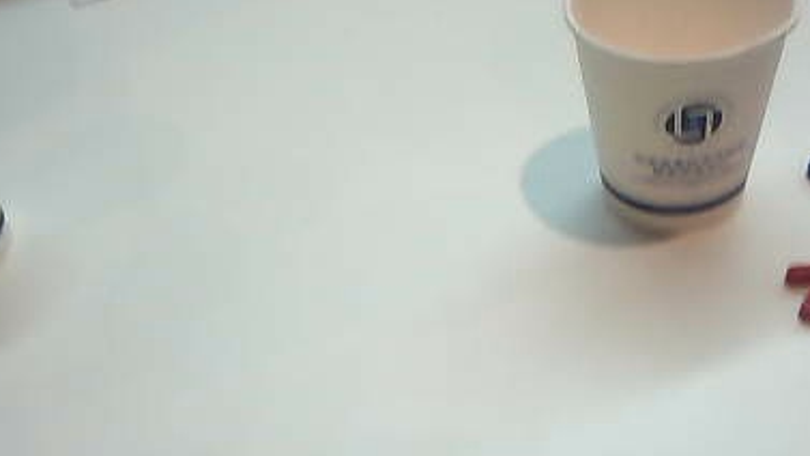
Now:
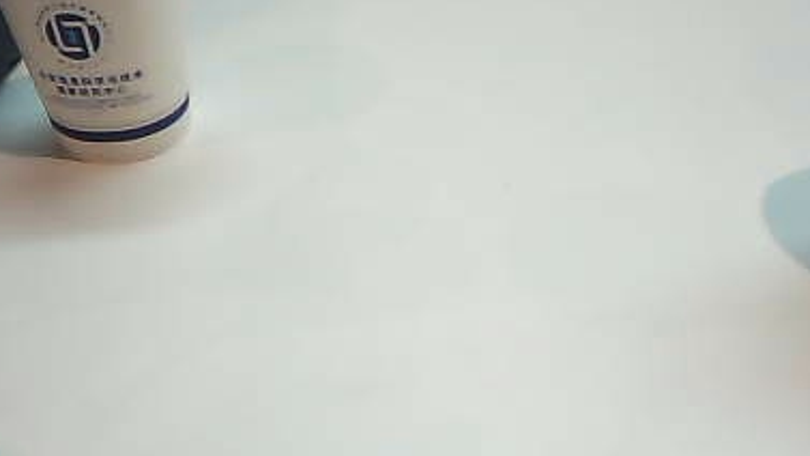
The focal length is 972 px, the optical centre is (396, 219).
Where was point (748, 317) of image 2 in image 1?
[521, 291]
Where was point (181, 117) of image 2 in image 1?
[0, 233]
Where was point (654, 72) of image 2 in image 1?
[415, 75]
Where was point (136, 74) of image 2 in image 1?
out of view
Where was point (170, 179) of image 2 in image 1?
[7, 296]
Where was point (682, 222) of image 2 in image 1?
[458, 218]
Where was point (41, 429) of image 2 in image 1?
out of view
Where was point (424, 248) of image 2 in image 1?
[248, 302]
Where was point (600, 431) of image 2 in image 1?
[419, 428]
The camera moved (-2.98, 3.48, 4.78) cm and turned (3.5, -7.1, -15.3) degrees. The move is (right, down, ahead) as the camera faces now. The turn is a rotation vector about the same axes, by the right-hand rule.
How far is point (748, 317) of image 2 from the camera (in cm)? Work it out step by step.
Match in image 1: (521, 291)
Lens distortion: small
Corrected for the turn = (521, 291) rotated by (-3.5, 7.1, 15.3) degrees = (614, 401)
Parallax in x = 614 - 748 = -134 px
Pixels from centre = 614 - 396 = 218 px
Depth = (focal length × move right - pixels from centre × move ahead) / parallax = (972 × (-2.98) - 218 × 4.78) / (-134) = (-2896.56 - 1042.04) / (-134) = -3938.6 / (-134) = 29.4 cm
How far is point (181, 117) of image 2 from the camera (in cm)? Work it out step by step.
Match in image 1: (0, 233)
Lens distortion: small
Corrected for the turn = (0, 233) rotated by (-3.5, 7.1, 15.3) degrees = (135, 205)
Parallax in y = 205 - 117 = 88 px
Pixels from centre = 205 - 219 = -14 px
Depth = (focal length × move down - pixels from centre × move ahead) / parallax = (972 × 3.48 - (-14) × 4.78) / 88 = (3382.56 - (-66.92)) / 88 = 3449.48 / 88 = 39.2 cm
